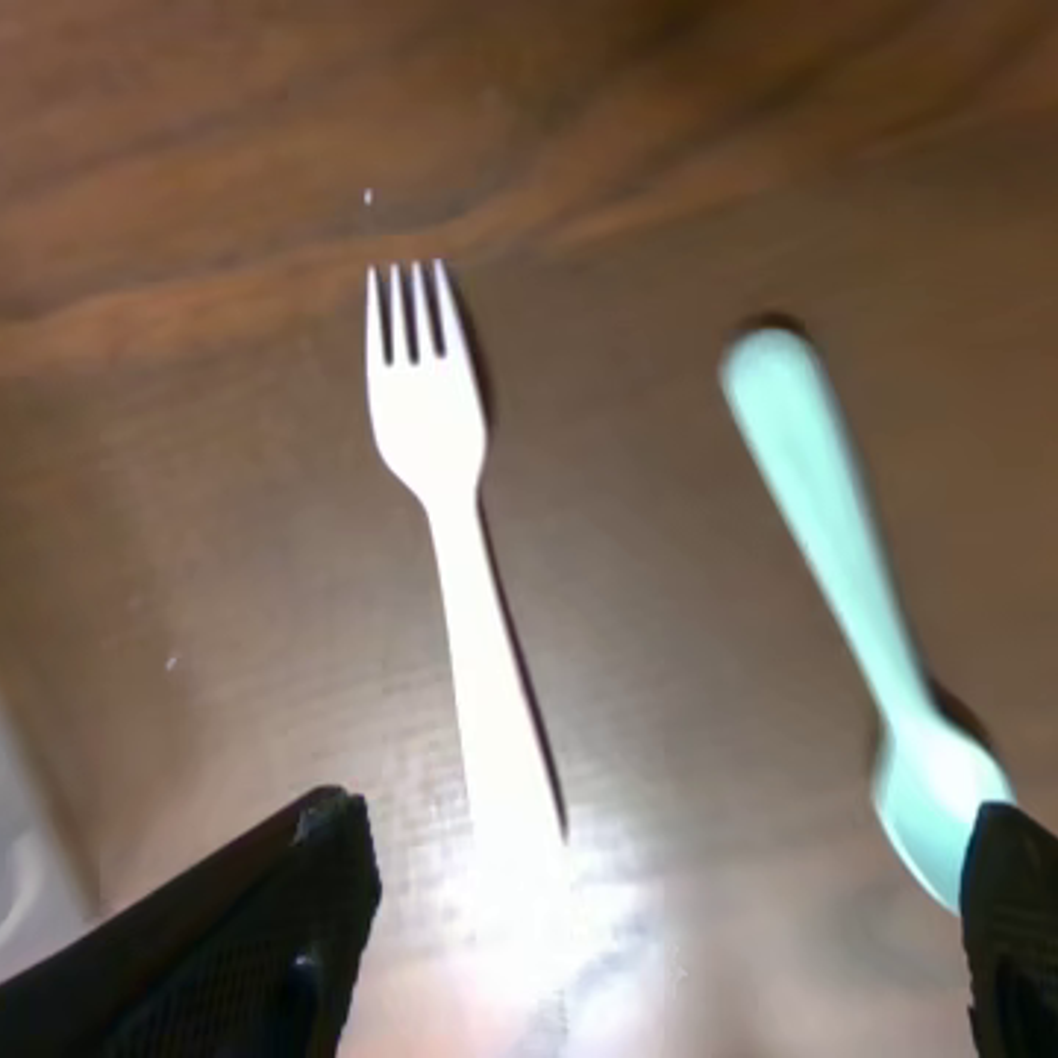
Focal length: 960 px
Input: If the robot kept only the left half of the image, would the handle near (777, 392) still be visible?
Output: No
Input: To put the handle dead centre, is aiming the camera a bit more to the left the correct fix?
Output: No
